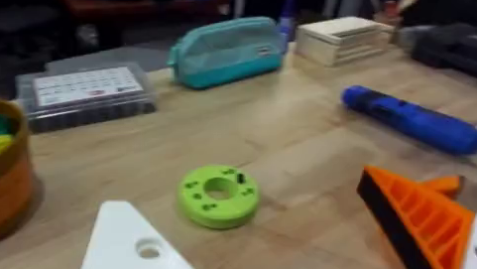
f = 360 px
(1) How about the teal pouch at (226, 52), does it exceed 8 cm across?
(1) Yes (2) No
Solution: (1) Yes
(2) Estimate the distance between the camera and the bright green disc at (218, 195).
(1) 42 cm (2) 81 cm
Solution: (1) 42 cm
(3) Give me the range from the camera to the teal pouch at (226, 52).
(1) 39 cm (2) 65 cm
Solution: (2) 65 cm
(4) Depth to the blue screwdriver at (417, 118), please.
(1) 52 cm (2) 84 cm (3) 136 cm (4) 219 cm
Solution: (1) 52 cm
